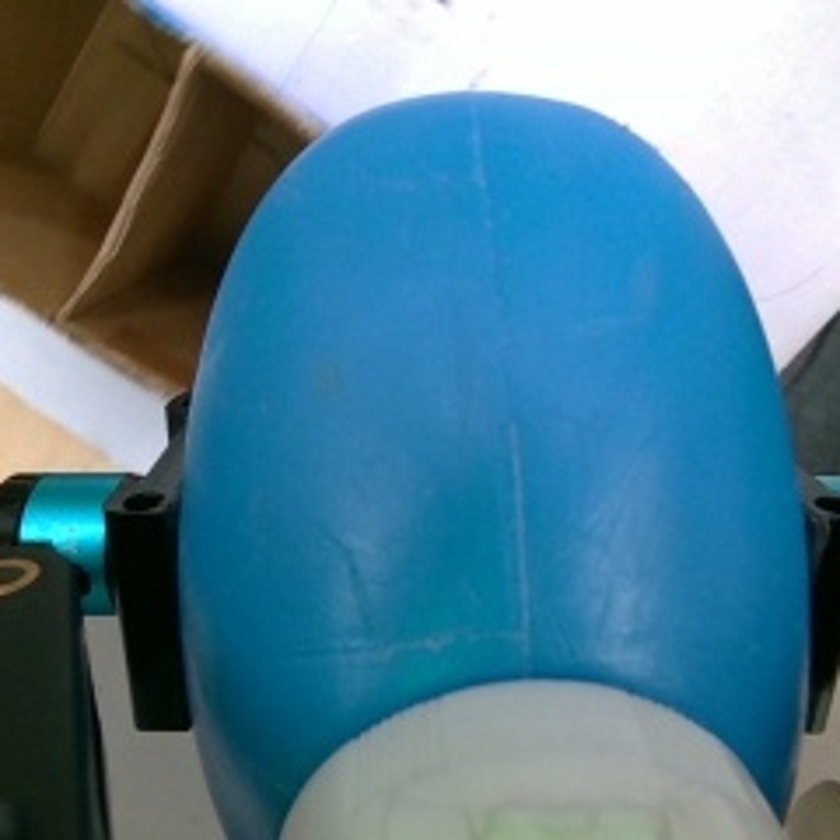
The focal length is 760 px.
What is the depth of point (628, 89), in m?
0.366
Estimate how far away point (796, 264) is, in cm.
39.1
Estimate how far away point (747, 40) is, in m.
0.356
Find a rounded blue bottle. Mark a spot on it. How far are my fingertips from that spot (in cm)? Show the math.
Where the fingertips would meet: at (453, 470), depth ≈ 11.4 cm
Rounded blue bottle: at (488, 481), depth ≈ 6.5 cm
Ahead = object depth - fingertip depth = 6.5 - 11.4 = -4.9 cm
Right of the fingertips ≈ -0.1 cm
Down from the fingertips ≈ -0.2 cm
Straight-line distance = √(ahead² + right² + down²) = √((-4.9)² + (-0.1)² + (-0.2)²) = 4.9 cm
